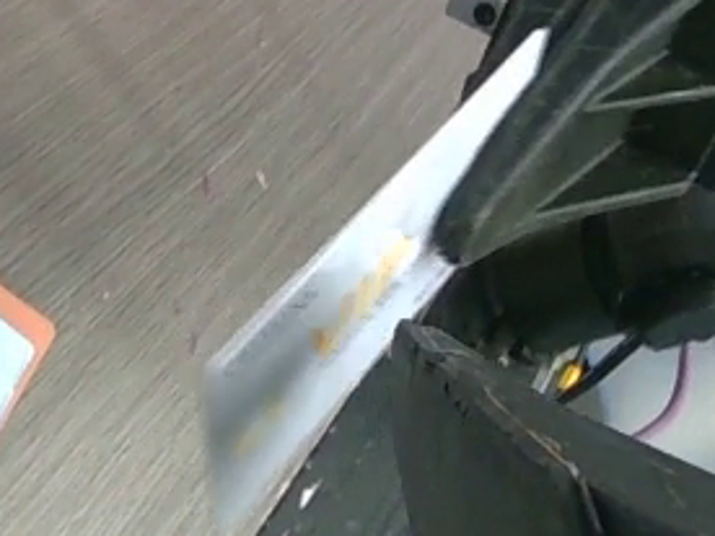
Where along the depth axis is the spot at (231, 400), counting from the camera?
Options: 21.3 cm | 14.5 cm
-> 14.5 cm
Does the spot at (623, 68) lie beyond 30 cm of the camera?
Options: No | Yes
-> No
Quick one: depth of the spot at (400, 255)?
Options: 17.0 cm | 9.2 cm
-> 17.0 cm
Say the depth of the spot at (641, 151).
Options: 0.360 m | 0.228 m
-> 0.228 m
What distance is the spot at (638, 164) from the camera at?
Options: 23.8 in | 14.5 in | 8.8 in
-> 8.8 in
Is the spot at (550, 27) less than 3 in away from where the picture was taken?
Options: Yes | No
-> No
